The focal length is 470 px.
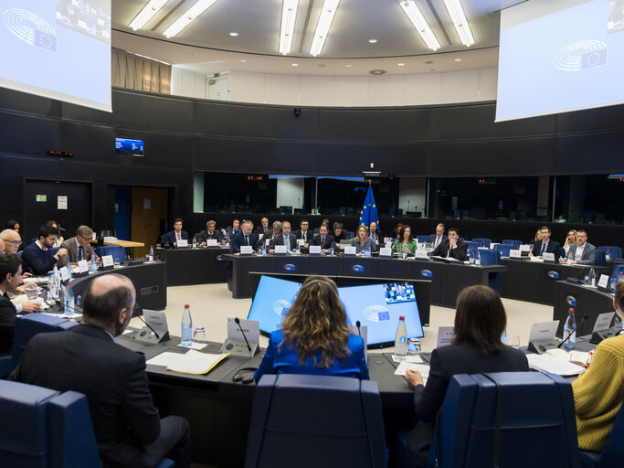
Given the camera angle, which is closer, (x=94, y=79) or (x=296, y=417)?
(x=296, y=417)

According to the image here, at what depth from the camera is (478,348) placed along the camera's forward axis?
2.08 metres

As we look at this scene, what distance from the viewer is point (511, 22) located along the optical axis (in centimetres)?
910

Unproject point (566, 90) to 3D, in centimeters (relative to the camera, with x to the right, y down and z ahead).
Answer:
(438, -246, 824)

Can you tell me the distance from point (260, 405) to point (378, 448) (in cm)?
45

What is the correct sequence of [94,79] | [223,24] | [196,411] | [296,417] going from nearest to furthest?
[296,417] < [196,411] < [94,79] < [223,24]

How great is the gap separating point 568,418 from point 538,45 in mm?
8619

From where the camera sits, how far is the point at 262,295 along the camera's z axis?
431 centimetres

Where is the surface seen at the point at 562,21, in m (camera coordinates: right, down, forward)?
(4.30, -3.65, 8.23)

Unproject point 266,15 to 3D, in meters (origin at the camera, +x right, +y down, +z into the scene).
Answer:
(-0.92, -4.39, 9.45)

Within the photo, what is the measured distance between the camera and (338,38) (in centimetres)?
1067

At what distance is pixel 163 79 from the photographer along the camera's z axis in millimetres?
12927

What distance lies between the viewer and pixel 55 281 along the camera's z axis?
4213 mm

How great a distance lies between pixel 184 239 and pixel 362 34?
19.2ft

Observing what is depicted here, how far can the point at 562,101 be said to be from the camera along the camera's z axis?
27.3ft

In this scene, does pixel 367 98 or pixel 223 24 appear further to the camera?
pixel 367 98

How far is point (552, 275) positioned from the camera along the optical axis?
301 inches

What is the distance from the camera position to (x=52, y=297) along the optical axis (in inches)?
162

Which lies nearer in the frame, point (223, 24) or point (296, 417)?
point (296, 417)

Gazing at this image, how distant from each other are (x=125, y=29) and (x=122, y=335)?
29.7 ft

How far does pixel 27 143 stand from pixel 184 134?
3415 millimetres

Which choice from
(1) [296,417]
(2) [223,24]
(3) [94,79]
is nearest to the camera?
(1) [296,417]

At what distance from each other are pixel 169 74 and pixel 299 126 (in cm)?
424
